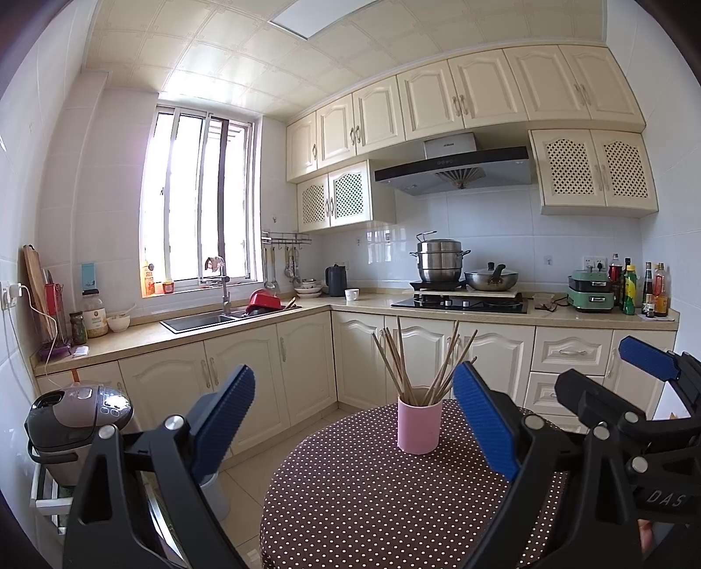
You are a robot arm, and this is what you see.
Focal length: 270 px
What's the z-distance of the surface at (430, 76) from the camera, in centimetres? 116.8 cm.
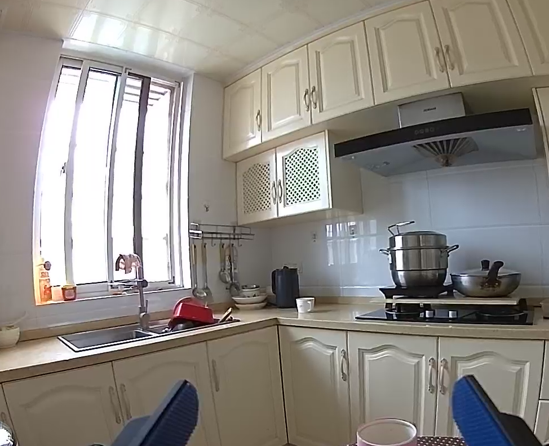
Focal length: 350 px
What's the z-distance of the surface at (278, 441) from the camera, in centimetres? 161.0 cm.
